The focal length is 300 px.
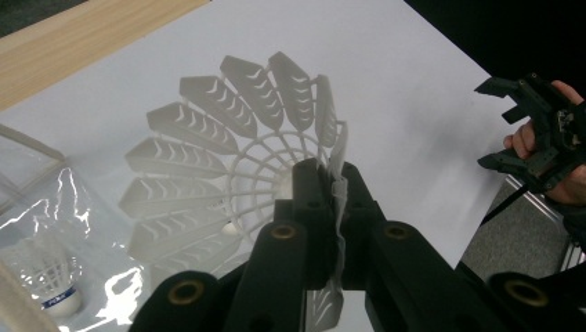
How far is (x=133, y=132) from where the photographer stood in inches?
13.52

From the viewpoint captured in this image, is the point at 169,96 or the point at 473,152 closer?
the point at 169,96

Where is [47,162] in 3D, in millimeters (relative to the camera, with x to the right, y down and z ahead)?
(-255, -4, 309)

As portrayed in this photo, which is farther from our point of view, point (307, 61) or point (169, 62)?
point (307, 61)

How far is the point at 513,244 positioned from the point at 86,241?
4.907ft

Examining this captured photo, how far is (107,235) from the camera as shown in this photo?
303mm

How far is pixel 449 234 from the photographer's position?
402mm

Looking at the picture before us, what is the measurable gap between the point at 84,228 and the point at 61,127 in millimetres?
117

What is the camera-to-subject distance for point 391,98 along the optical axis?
45.5 centimetres

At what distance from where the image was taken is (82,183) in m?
0.314

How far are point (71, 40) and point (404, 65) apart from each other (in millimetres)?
474

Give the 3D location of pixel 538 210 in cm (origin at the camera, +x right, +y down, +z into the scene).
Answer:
(109.8, 20.1, 133.4)

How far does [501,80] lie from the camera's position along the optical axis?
1.137 feet

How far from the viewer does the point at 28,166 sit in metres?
0.303

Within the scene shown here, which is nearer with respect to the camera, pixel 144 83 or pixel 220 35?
pixel 144 83

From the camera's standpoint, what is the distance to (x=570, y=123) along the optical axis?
1.076 feet

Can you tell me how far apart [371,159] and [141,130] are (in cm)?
29.1

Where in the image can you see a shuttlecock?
(228, 145)
